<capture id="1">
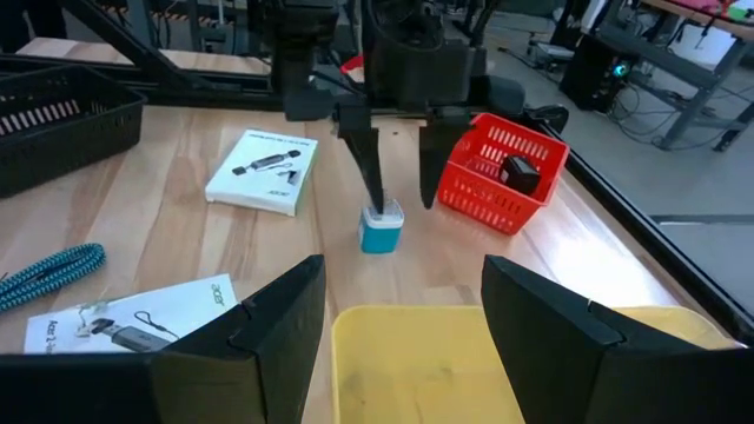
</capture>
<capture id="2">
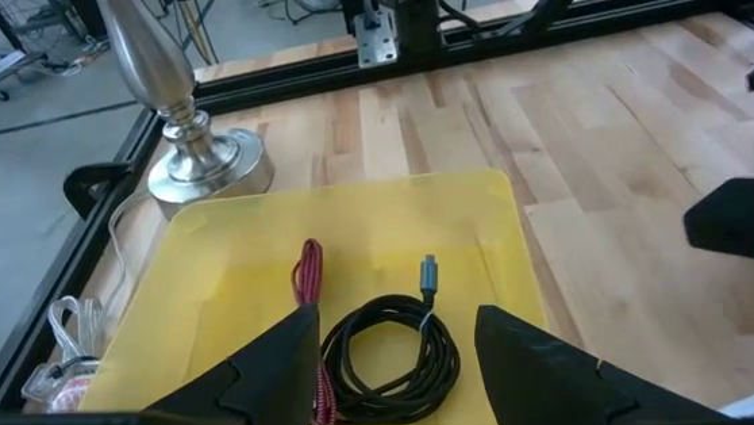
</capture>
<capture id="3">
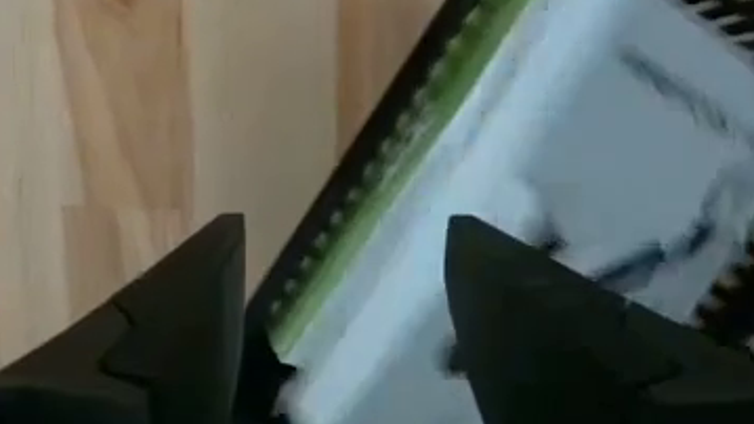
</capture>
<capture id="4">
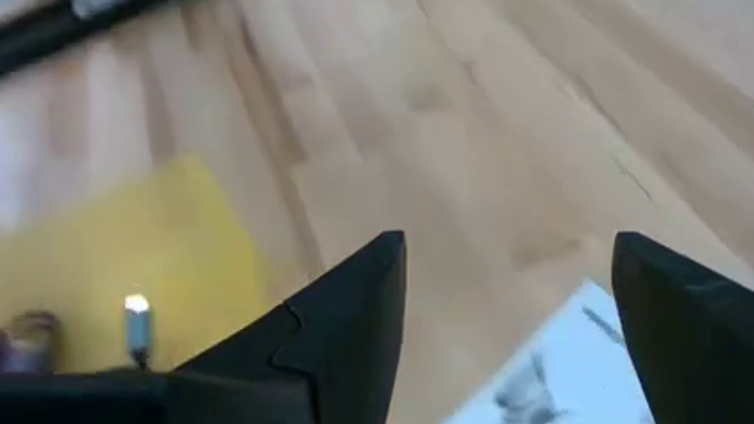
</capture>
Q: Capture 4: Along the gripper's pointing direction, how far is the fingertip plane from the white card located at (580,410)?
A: 9.0 centimetres
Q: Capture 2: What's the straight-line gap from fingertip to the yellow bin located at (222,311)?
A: 29.9 centimetres
